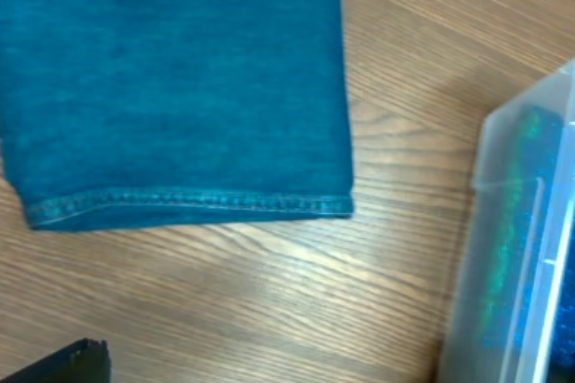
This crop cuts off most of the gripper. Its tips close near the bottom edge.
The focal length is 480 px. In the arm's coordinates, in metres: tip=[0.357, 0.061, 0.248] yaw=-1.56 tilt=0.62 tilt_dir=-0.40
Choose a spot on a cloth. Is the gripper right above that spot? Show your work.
Cloth: at (160, 44)
Where the gripper would land: (235, 282)
Gap right in the picture ~ -0.054 m
Gap up in the picture ~ 0.145 m
Picture right, in the arm's axes = (cos(yaw), sin(yaw)) = (cos(-1.56), sin(-1.56)) = (0.011, -1.000)
Picture up, in the arm's axes = (-sin(yaw), cos(yaw)) = (1.000, 0.011)
Move = gap right * picture right + gap up * picture up = -0.054 * (0.011, -1.000) + 0.145 * (1.000, 0.011) = (0.144, 0.056) m
Goal = tip + move = (0.357, 0.061) + (0.144, 0.056) = (0.501, 0.117) m
Distance to move = sqrt(0.144**2 + 0.056**2) = 0.155 m
Lined up (within 0.02 m)? 0.155 >= 0.02, so no
